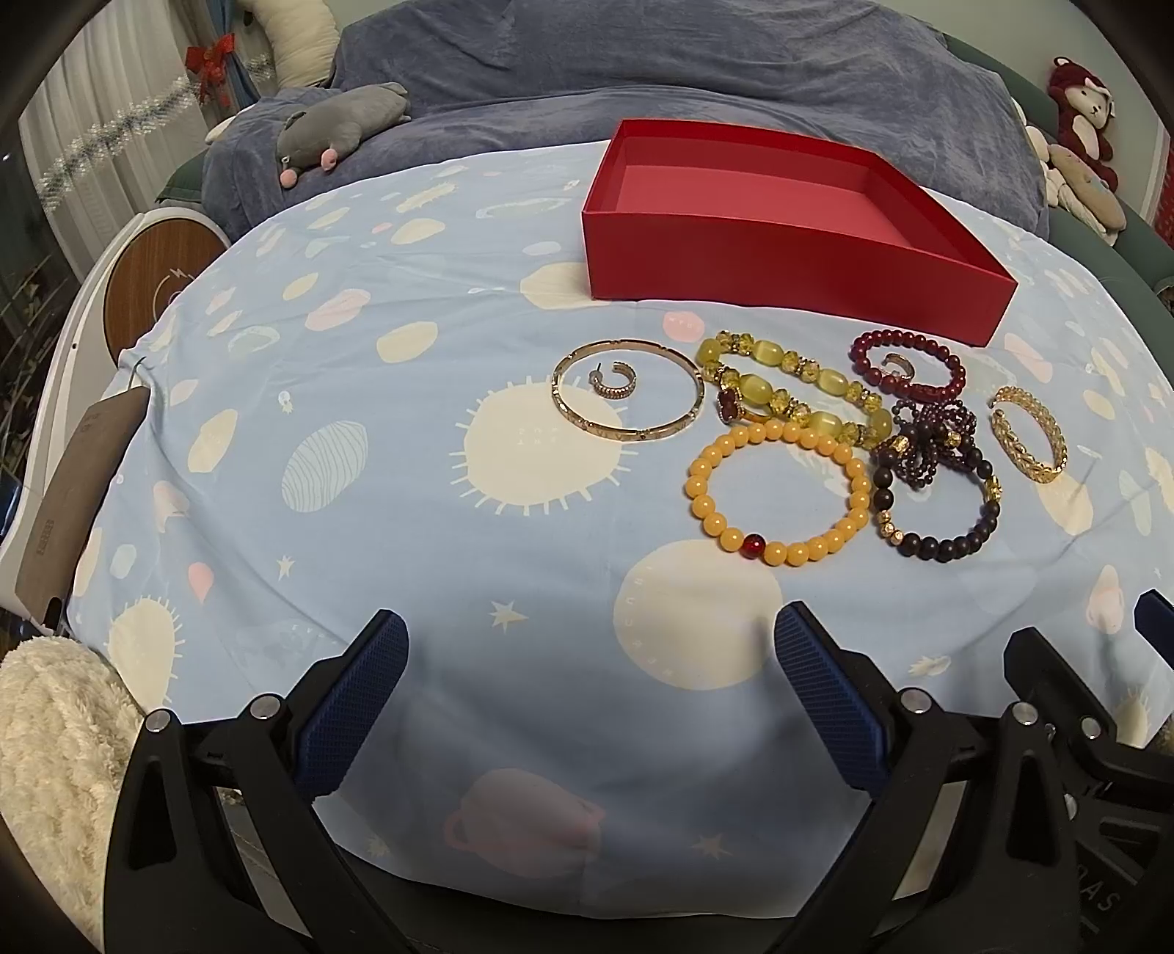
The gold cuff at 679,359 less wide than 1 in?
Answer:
no
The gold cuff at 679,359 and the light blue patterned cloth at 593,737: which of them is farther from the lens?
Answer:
the gold cuff
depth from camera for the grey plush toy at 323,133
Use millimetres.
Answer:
712 mm
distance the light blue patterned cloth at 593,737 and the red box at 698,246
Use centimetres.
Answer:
19.7 cm
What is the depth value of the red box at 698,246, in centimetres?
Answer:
18.3 cm
